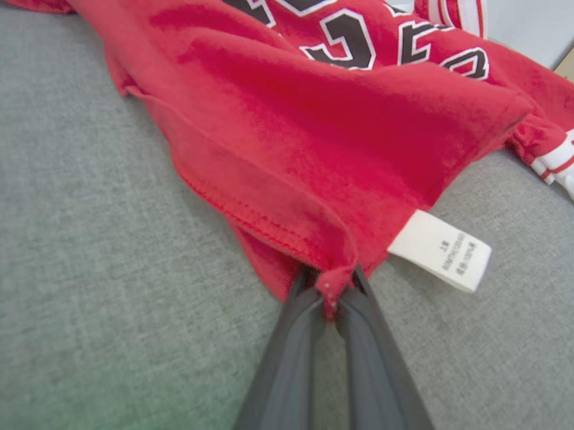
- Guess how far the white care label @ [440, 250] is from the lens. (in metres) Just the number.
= 0.096
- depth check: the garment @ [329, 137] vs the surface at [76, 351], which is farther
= garment @ [329, 137]
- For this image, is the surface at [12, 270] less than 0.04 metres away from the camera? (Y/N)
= N
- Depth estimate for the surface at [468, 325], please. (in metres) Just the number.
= 0.099
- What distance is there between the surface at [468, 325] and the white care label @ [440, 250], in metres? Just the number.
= 0.030
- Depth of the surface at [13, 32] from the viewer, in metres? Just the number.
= 0.146
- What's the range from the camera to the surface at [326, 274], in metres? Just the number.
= 0.078
